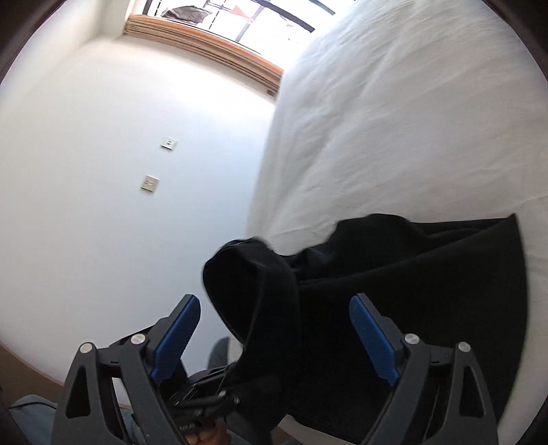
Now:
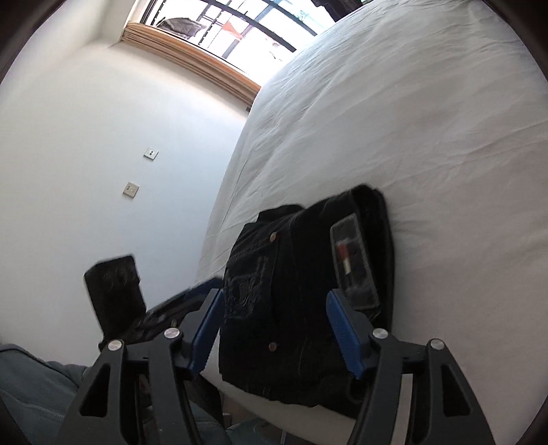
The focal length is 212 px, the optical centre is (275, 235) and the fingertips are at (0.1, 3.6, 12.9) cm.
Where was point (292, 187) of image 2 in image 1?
[380, 187]
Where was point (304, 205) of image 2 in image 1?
[409, 219]
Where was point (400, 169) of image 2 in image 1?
[528, 185]
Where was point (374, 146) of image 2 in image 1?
[488, 145]
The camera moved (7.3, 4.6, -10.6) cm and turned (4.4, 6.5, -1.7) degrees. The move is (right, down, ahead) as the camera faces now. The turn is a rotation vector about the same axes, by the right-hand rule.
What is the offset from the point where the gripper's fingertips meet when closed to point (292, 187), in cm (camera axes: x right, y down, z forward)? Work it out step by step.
Match in image 1: (380, 187)
Lens distortion: too large to triangulate
Depth by eye ≈ 36.1 cm
Right of the camera ≈ 3.0 cm
Down from the camera ≈ -8.4 cm
Offset = (right, down, depth) - fingertips = (3.0, -8.4, 36.1) - (0.1, 3.6, 12.9) = (2.9, -12.0, 23.2) cm
Between the fingers? no
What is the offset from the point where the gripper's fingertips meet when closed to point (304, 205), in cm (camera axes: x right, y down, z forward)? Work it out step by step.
Match in image 1: (409, 219)
Lens distortion: too large to triangulate
Depth by eye ≈ 31.8 cm
Right of the camera ≈ 4.5 cm
Down from the camera ≈ -4.6 cm
Offset = (right, down, depth) - fingertips = (4.5, -4.6, 31.8) - (0.1, 3.6, 12.9) = (4.4, -8.2, 18.9) cm
Between the fingers? no
